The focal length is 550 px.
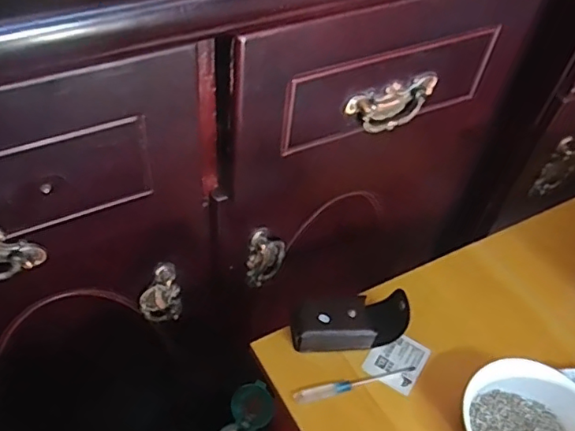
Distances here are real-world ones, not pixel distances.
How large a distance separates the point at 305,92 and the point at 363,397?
0.916 feet

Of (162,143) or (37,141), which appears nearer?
(37,141)

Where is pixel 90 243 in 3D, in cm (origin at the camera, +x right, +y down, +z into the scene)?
(-15.4, 2.2, 42.1)

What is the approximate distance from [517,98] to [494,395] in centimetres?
30.1

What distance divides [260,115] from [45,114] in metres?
0.153

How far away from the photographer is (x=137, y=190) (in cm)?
40.3

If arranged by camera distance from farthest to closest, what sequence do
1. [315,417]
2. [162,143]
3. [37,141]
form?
1. [315,417]
2. [162,143]
3. [37,141]

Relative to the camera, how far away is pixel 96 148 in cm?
35.6

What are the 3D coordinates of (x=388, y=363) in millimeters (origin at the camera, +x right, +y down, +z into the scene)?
(97, 144, 538)

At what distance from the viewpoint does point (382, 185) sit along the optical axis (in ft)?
1.967

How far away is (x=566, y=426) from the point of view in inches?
19.55

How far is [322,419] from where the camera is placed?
1.614 ft

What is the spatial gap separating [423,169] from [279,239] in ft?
0.587

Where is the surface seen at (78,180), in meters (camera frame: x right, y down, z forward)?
(-0.142, -0.024, 0.368)

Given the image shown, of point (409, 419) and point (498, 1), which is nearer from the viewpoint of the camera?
point (498, 1)

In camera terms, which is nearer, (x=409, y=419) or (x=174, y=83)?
(x=174, y=83)

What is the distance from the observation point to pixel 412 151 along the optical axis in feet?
1.877

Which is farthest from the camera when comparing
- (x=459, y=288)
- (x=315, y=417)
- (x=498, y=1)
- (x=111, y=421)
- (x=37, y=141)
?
(x=111, y=421)

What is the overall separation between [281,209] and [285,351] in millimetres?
138

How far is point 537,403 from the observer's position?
504mm

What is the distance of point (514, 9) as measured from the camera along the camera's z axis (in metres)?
0.465

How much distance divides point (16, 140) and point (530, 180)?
554 millimetres

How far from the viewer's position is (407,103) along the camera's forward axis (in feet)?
1.578
